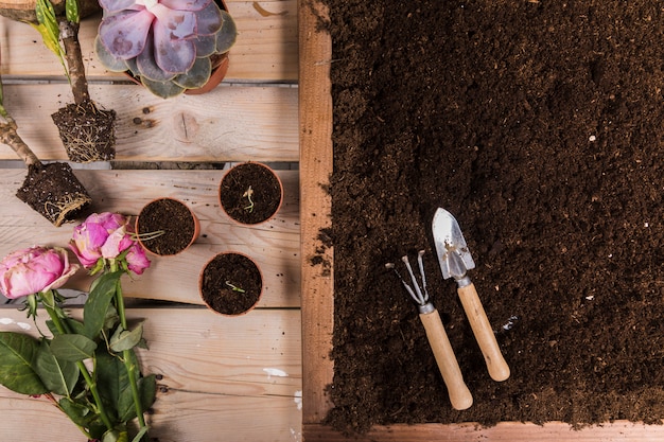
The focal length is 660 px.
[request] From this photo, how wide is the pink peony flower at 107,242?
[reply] 85 mm.
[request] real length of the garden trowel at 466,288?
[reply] 206 mm.
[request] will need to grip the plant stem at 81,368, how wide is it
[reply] 7 mm.
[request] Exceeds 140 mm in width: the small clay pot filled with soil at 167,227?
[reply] No.
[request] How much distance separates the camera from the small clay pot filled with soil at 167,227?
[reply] 711 mm.
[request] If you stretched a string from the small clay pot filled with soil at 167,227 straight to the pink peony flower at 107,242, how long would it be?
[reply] 63 mm.
